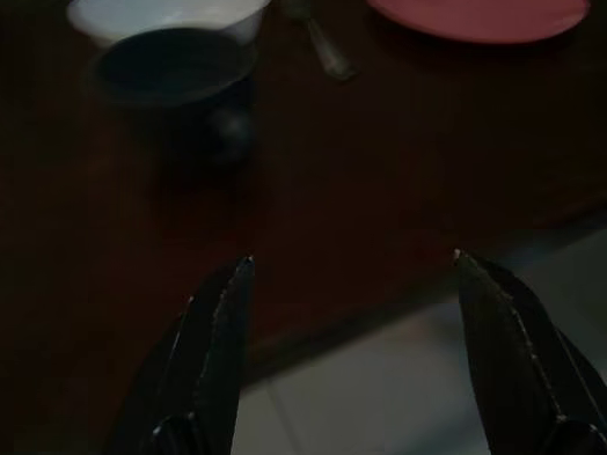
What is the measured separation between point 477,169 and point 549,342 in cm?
25.9

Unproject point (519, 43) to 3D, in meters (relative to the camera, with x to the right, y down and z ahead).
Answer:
(0.198, -0.169, 0.417)

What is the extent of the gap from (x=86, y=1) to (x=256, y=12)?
15.5cm

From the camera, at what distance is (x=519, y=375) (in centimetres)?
7.6

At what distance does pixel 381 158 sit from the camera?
32.7cm

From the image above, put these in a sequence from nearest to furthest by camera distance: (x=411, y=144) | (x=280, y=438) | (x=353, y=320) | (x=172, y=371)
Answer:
(x=172, y=371) → (x=353, y=320) → (x=411, y=144) → (x=280, y=438)

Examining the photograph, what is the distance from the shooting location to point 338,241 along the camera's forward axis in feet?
0.907

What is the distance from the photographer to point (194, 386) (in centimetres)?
7.2

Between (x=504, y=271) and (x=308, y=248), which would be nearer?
(x=504, y=271)

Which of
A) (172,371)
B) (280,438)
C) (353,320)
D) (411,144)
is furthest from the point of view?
(280,438)

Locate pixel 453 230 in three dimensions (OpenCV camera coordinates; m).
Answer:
(0.090, 0.002, 0.280)

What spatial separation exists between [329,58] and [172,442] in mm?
405

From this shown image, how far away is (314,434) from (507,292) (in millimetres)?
850

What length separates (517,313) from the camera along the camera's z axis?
0.267ft

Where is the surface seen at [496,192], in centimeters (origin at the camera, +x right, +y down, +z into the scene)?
(12.6, -2.3, 30.1)

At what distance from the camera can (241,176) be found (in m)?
0.315

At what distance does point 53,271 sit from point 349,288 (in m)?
0.168

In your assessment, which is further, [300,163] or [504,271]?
[300,163]

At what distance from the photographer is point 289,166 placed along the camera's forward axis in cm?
32.2

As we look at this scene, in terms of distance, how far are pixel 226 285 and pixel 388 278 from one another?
7.08 inches

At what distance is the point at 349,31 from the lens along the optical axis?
459 mm

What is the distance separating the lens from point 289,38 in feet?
1.484

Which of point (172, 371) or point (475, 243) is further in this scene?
point (475, 243)
